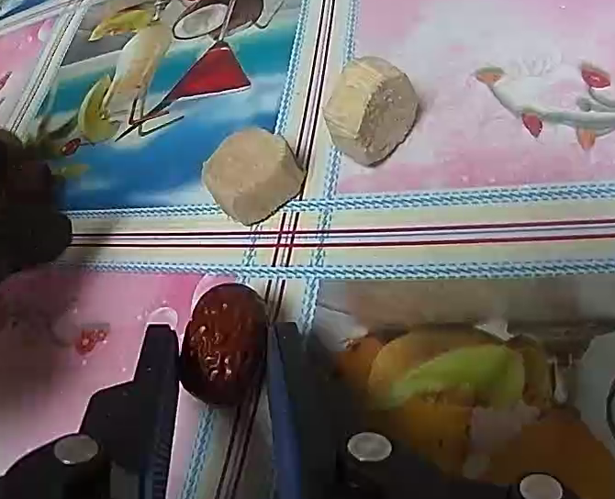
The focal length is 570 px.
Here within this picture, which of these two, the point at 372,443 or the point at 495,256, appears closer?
the point at 372,443

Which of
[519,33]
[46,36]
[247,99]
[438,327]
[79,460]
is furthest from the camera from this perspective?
[46,36]

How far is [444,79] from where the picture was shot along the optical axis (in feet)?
0.52

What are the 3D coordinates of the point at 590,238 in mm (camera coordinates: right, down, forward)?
(67, -1, 121)

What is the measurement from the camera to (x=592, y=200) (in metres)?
0.13

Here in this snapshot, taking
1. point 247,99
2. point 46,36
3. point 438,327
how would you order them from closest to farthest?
point 438,327
point 247,99
point 46,36

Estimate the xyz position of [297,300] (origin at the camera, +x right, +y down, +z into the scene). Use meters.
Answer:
(-0.002, 0.013, 0.140)

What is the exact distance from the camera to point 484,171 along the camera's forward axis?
14.0 centimetres

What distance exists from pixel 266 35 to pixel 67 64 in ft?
0.35

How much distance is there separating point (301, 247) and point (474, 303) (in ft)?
0.15

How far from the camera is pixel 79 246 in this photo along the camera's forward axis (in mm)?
174

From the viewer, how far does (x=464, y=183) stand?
0.14 metres

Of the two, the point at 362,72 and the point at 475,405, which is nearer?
the point at 475,405

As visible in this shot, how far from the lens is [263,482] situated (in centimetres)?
11.9

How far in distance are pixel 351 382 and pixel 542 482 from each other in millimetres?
56

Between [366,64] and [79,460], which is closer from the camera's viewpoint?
[79,460]

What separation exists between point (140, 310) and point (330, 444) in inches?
3.36

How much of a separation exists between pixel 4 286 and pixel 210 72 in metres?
0.11

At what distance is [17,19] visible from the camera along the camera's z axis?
0.942 ft

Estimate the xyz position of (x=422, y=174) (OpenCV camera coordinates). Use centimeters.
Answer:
(3.0, -1.9, 14.6)

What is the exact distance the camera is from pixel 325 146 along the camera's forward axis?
161 millimetres

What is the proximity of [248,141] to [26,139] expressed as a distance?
126mm

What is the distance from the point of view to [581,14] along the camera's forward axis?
0.15 m
